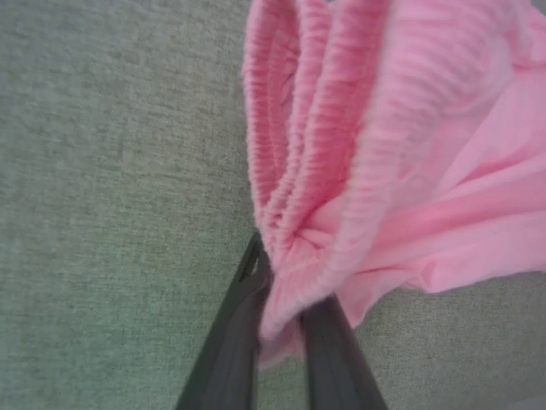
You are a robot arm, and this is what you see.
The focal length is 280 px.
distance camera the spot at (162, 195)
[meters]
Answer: Approximately 0.100 meters.
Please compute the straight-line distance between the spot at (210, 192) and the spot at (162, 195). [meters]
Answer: Approximately 0.016 meters.
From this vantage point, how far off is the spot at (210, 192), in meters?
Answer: Approximately 0.104 meters.
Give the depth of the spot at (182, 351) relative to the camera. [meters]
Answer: Approximately 0.110 meters.
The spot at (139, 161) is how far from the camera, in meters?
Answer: Approximately 0.097 meters.
